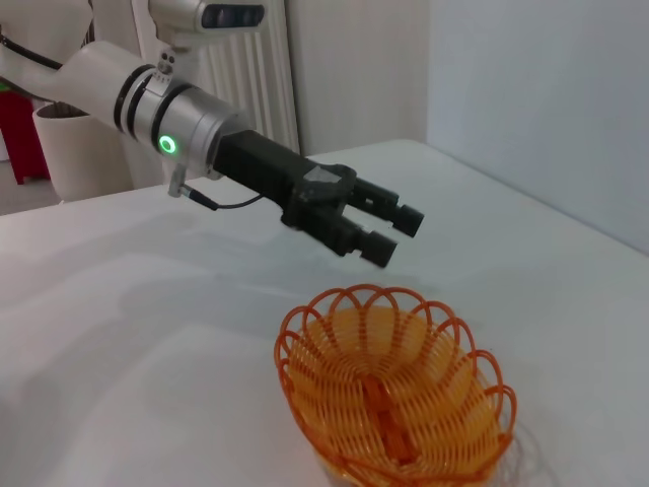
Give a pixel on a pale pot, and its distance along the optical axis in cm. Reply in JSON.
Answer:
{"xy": [77, 151], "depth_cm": 179.4}

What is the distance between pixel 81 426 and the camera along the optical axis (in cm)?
40.0

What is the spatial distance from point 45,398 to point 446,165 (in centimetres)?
53.3

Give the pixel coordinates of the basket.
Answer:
[289,339]

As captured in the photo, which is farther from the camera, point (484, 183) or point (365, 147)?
point (365, 147)

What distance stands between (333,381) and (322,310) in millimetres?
92

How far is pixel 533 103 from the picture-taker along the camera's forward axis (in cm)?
64.1

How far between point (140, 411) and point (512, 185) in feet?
1.565

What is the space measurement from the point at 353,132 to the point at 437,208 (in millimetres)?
683

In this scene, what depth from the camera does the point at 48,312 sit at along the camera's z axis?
53.1 cm

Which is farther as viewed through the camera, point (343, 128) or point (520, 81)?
point (343, 128)

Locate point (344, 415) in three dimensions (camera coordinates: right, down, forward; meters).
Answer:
(0.008, 0.105, 0.376)

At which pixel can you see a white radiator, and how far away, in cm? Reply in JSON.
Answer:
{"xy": [247, 91], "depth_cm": 170.7}

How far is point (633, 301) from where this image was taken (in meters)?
0.481

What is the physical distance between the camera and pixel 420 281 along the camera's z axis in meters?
0.529

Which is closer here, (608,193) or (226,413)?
(226,413)

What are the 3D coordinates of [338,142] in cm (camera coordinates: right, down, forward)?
(1.8, -23.6, 142.3)

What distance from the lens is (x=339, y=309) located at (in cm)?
47.1

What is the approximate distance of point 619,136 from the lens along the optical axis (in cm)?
54.8

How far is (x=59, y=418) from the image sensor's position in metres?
0.409
